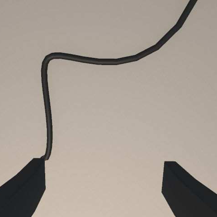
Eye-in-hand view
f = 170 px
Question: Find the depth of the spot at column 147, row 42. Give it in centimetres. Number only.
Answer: 19.4

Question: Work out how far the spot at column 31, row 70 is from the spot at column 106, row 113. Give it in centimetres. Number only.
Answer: 10.1

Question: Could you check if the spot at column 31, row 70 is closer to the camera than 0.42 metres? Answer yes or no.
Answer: yes

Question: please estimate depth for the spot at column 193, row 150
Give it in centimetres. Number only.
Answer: 22.1

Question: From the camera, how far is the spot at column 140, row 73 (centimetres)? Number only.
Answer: 20.0

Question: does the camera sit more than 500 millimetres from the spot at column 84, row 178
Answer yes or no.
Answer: no

